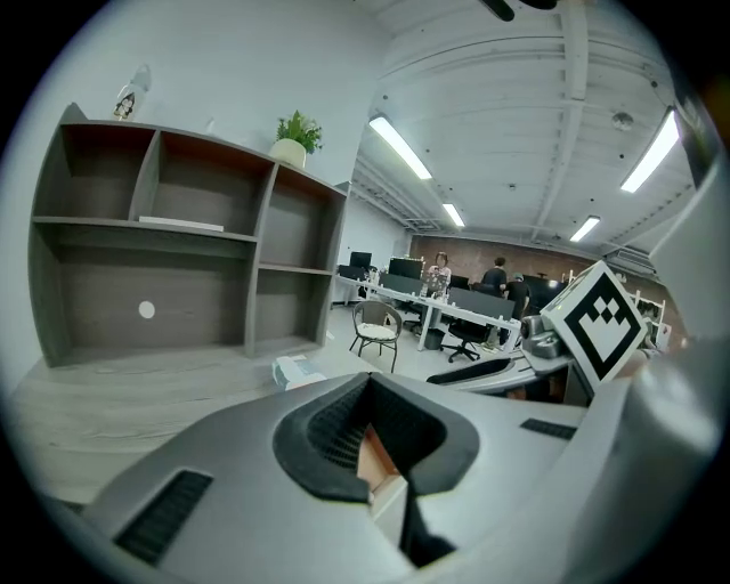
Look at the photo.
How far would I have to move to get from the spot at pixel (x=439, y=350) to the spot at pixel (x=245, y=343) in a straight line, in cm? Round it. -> 274
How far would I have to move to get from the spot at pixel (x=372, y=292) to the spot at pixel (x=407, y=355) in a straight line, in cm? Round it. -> 133
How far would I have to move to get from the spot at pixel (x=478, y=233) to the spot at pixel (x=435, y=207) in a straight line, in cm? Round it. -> 170
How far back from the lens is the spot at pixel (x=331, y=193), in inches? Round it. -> 21
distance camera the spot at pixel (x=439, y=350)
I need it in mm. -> 2546
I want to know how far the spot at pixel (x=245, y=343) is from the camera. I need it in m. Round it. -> 0.43
